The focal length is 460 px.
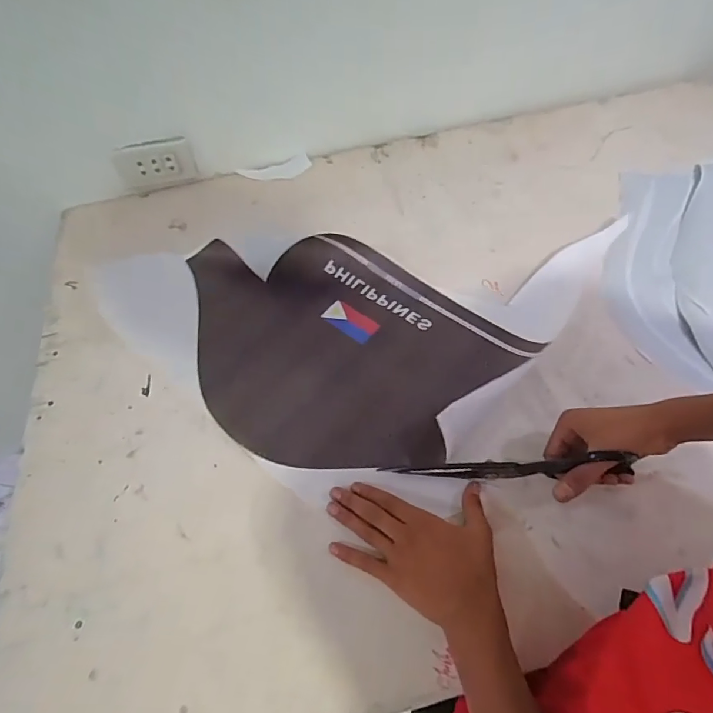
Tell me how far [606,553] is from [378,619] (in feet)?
0.768

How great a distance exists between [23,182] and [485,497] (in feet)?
3.345

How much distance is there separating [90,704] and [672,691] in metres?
0.443

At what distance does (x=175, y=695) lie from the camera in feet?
1.319

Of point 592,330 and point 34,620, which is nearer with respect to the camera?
point 34,620

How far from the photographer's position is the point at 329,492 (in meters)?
0.492

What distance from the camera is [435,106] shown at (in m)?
1.027

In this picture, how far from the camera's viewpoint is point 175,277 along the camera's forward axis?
0.671 metres

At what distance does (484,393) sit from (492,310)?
16.0cm

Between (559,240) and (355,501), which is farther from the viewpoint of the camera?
(559,240)

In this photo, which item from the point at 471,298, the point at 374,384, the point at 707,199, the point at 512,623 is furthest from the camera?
the point at 707,199

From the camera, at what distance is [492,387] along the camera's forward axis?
0.501m

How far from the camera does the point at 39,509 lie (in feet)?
1.637

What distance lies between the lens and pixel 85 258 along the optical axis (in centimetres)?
70.8

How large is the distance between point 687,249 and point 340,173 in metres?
0.540

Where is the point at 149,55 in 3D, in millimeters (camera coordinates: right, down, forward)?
(-325, -472, 725)

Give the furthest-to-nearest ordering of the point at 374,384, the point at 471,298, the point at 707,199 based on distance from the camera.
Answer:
the point at 707,199 > the point at 471,298 > the point at 374,384

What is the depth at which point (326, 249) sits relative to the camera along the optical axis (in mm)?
663

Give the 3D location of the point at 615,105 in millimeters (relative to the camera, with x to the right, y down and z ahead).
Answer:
(484, -469, 862)

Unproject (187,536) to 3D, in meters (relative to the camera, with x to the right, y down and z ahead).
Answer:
(-0.177, 0.189, 0.483)

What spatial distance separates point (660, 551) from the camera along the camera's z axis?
0.462 metres

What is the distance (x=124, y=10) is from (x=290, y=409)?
0.624m
